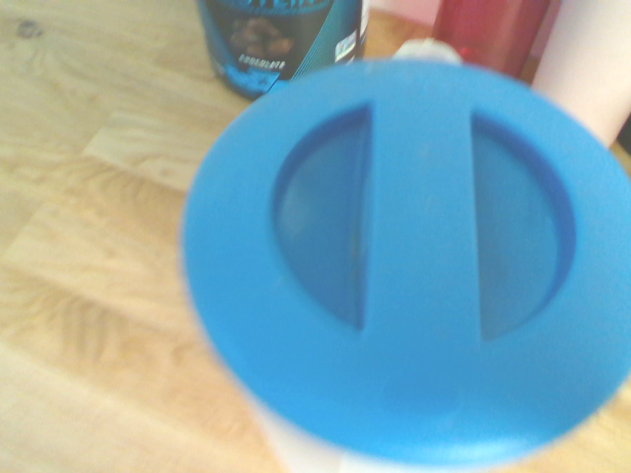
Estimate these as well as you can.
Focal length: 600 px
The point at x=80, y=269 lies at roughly 40 cm from the camera.
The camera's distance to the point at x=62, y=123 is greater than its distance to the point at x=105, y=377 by 9 cm.
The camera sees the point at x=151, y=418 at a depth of 36 cm.
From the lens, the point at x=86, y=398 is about 37 cm away.
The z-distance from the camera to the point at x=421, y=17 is 51 cm.
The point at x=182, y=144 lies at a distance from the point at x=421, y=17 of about 23 cm.
